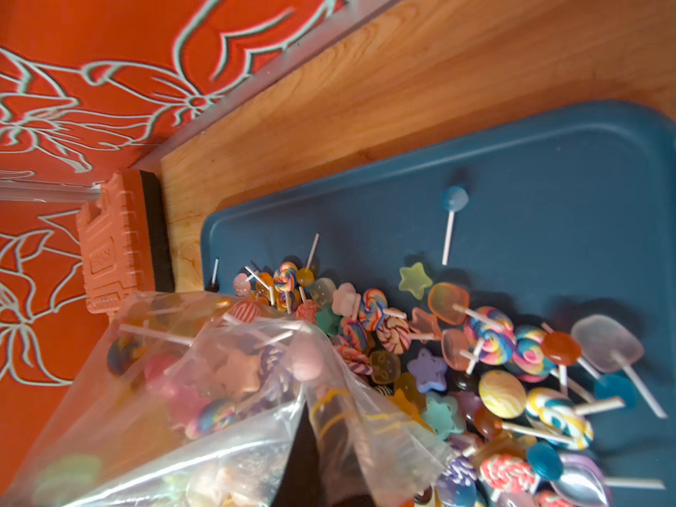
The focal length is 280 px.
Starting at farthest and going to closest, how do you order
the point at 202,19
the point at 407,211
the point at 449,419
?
1. the point at 202,19
2. the point at 407,211
3. the point at 449,419

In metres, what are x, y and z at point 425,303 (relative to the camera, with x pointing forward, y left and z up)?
(0.188, -0.056, -0.030)

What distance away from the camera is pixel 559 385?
15.3cm

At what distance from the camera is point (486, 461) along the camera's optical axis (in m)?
0.157

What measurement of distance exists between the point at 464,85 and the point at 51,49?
36.1 centimetres

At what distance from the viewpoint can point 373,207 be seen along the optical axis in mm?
209

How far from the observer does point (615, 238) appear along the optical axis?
0.452 ft

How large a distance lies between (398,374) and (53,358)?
78.8cm

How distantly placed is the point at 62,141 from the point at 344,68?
0.475 meters

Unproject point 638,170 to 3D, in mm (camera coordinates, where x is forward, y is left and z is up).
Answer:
(132, -132, 34)

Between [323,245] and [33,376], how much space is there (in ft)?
2.478

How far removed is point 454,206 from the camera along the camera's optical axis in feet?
0.557

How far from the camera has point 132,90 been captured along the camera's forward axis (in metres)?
0.318

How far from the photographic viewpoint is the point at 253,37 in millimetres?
264

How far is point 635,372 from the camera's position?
137mm

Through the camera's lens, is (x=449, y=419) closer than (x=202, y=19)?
Yes

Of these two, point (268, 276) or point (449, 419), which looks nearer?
point (449, 419)

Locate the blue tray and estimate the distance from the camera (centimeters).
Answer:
(541, 184), 15.1 centimeters
